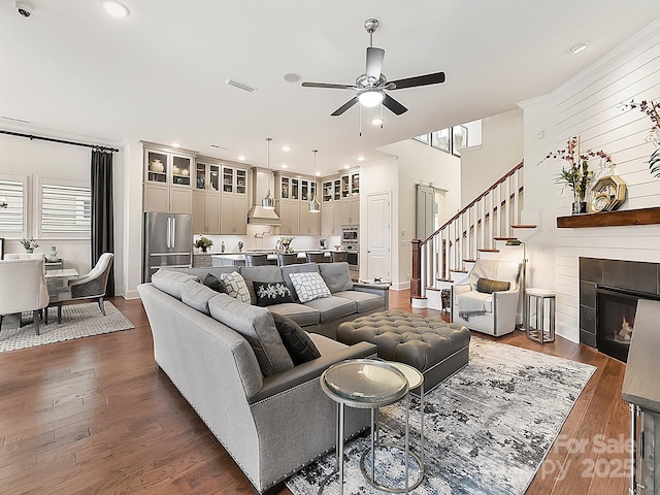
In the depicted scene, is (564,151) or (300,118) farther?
(300,118)

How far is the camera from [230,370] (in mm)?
1390

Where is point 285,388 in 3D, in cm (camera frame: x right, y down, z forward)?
(-21, 65, 145)

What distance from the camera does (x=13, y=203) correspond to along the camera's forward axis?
5.38 metres

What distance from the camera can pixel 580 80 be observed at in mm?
3604

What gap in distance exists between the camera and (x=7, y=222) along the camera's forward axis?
5.32 meters

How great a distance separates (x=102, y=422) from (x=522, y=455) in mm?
2632

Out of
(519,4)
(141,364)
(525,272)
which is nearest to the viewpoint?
(519,4)

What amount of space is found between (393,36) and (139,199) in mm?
5489

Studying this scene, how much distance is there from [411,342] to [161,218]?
5.62m

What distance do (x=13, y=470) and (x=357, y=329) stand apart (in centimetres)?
225

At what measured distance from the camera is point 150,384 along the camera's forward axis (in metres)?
2.64

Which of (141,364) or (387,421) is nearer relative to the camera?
(387,421)

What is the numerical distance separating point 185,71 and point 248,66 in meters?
0.74

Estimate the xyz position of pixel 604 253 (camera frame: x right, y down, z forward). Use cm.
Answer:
(289, 6, 328)

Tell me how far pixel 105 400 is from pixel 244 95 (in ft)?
11.8

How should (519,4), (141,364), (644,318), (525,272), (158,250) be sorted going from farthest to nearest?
(158,250) → (525,272) → (141,364) → (519,4) → (644,318)

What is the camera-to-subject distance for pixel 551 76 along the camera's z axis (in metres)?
3.62

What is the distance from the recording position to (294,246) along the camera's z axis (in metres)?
9.33

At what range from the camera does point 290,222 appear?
8.74 meters

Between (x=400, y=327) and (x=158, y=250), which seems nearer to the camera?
(x=400, y=327)

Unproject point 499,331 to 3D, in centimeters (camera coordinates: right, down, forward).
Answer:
(212, 105, 391)

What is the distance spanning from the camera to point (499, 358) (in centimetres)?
321
